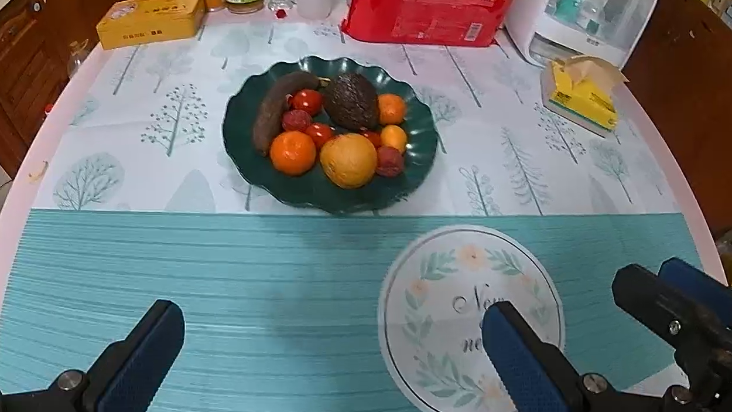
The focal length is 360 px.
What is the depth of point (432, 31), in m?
0.523
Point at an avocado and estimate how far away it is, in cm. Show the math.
Position in the image: (352, 108)
Edges: (324, 104), (376, 100)
Span in the image = sqrt((376 - 324)^2 + (104 - 100)^2) = 52 px
Physical span ≈ 5.7 cm
Distance = focal length * physical span / span in the image = 360 * 5.7 / 52 = 39.5 cm
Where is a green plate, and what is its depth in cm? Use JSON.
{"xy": [309, 190], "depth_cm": 35.9}
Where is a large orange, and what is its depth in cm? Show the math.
Position in the image: (293, 153)
Edges: (269, 153), (316, 153)
Span in the image = 316 - 269 = 47 px
Physical span ≈ 4.6 cm
Distance = focal length * physical span / span in the image = 360 * 4.6 / 47 = 35.2 cm
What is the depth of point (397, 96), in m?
0.405
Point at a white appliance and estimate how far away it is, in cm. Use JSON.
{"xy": [553, 20], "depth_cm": 46.8}
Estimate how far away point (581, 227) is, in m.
0.371
